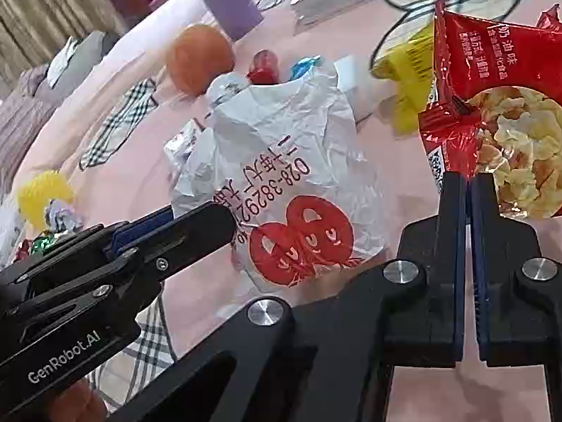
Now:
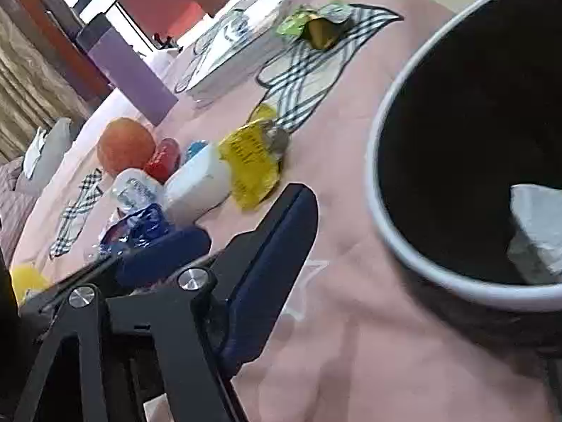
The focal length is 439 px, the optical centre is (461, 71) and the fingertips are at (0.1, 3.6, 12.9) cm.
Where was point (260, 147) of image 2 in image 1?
[435, 64]
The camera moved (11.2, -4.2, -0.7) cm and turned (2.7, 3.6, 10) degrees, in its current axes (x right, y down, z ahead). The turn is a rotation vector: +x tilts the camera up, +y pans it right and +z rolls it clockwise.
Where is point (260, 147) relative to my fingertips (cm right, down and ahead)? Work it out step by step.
Same point in image 1: (435, 64)
Lens distortion: too large to triangulate
Depth ≈ 28.0 cm
Right of the camera ≈ -14.1 cm
Down from the camera ≈ 5.3 cm
From the fingertips = (right, down, depth) − fingertips = (-14.1, 5.3, 28.0) − (0.1, 3.6, 12.9) = (-14.2, 1.7, 15.1) cm
Would the fingertips close on that exact spot? no
